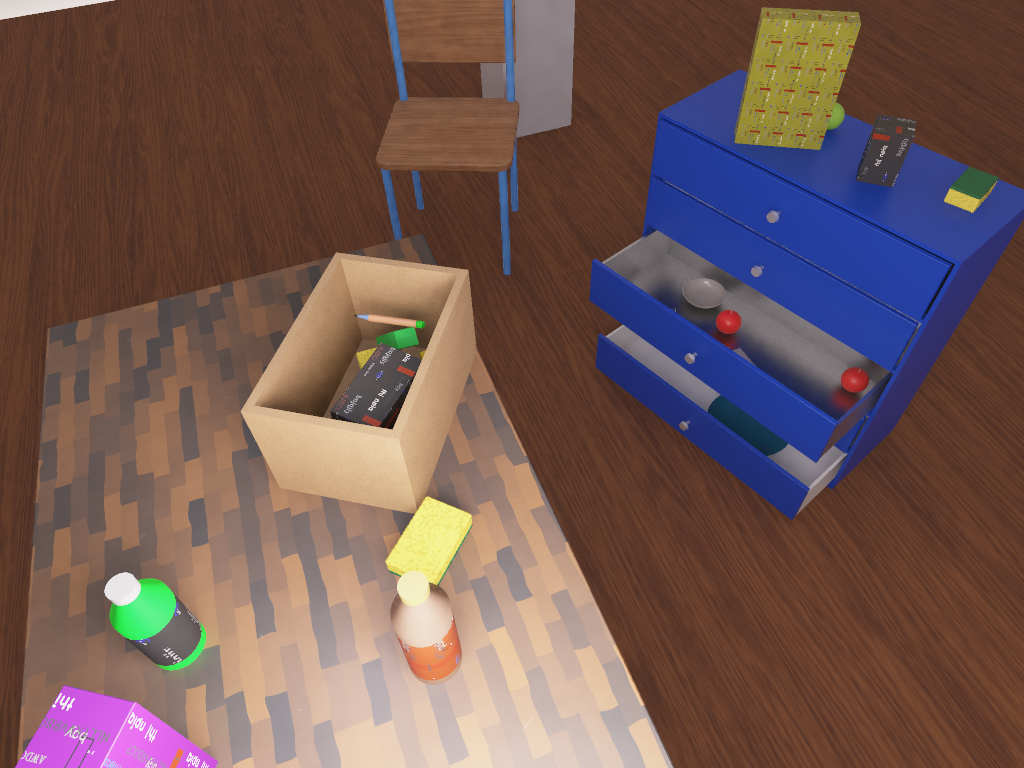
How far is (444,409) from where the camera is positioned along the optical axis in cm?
100.5

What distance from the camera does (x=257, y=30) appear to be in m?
4.007

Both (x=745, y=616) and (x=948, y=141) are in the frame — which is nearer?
(x=745, y=616)

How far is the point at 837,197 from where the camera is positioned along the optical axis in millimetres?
1524

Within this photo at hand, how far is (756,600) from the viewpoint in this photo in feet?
5.905

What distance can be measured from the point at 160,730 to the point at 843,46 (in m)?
1.625

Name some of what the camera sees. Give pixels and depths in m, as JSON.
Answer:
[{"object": "sponge", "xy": [430, 540], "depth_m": 0.901}]

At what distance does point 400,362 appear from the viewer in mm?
956

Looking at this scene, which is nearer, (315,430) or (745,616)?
(315,430)

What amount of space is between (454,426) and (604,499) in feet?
3.421

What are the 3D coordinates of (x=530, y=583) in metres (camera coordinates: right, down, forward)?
(0.023, 0.246, 0.890)

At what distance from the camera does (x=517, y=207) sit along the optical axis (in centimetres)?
285.4

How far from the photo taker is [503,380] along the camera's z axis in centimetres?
229.4

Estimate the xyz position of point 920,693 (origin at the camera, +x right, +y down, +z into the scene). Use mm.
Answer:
(932, 706, 1646)

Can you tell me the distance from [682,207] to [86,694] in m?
1.645

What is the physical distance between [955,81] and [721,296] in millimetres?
2374

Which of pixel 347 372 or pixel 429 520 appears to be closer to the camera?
pixel 429 520

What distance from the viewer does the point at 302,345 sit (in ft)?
3.168
